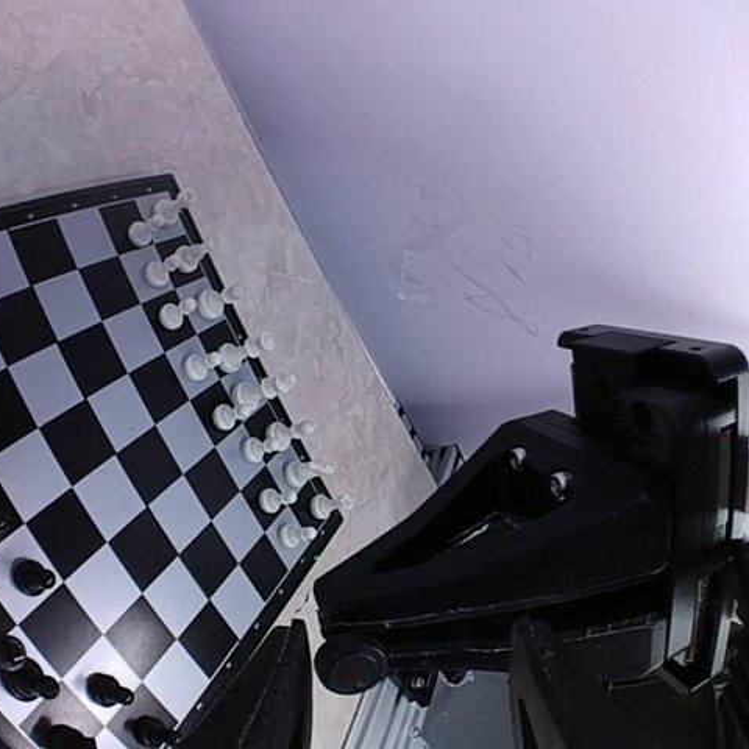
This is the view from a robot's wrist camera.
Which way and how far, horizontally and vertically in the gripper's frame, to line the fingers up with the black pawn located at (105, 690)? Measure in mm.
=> Aligning the claw with the black pawn located at (105, 690) in the tool frame takes 134 mm left and 125 mm down.
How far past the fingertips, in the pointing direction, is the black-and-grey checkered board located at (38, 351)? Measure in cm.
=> The black-and-grey checkered board located at (38, 351) is 14.4 cm ahead.
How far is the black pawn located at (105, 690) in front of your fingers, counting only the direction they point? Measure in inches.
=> That'd be 2.0 in.
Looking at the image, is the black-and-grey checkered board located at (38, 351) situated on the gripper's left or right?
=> For the black-and-grey checkered board located at (38, 351), it's left.
